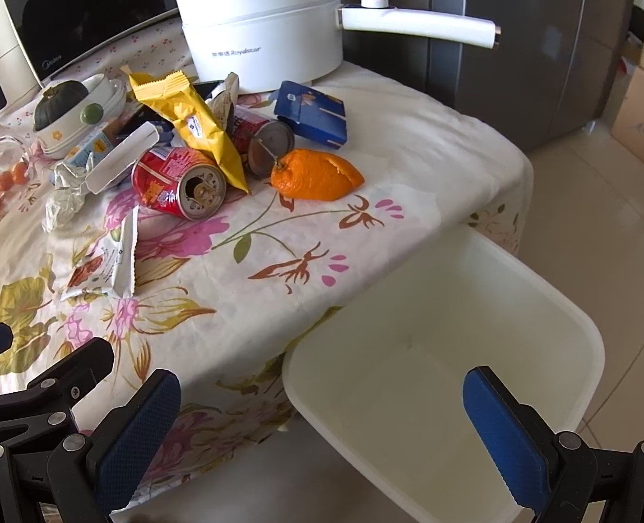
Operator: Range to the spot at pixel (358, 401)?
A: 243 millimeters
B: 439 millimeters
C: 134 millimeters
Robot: B
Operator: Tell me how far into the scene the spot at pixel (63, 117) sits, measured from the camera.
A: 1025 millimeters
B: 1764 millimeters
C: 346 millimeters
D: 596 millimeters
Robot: C
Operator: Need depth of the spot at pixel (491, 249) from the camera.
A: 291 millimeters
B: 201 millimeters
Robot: A
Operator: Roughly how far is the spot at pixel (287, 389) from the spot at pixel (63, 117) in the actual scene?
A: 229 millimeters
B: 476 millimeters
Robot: B
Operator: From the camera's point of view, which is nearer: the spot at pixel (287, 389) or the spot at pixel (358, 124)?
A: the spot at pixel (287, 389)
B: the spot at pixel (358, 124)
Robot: A
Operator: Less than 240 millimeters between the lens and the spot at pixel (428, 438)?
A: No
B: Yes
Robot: A
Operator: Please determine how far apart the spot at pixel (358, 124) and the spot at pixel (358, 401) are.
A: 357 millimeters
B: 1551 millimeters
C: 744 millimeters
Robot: A
